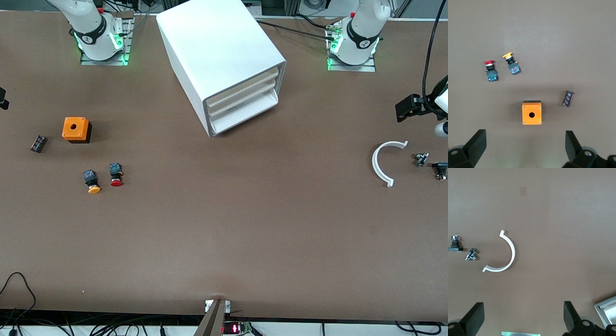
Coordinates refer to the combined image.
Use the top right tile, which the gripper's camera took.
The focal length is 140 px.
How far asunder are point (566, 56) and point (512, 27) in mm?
236

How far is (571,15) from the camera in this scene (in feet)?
1.648

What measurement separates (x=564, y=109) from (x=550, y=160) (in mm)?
250

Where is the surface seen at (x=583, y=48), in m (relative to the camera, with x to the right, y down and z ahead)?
(0.200, -0.137, 0.521)

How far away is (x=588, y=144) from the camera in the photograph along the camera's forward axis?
59.0 centimetres

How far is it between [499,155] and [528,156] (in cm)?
13.1

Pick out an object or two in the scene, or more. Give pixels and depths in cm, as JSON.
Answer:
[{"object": "orange box", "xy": [532, 112], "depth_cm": 52.0}]

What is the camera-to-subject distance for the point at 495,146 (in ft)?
1.994

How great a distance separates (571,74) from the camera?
540mm

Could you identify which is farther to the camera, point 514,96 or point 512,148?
point 512,148

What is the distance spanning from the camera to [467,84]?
0.563 metres

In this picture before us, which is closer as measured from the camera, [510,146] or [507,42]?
[507,42]

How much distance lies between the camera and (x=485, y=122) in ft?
1.934

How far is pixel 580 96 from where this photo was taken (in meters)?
0.555

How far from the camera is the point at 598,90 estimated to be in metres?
0.547

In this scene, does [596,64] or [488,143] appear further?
[488,143]

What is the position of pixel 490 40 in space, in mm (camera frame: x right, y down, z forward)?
(-161, -169, 529)

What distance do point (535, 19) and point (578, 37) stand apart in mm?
177
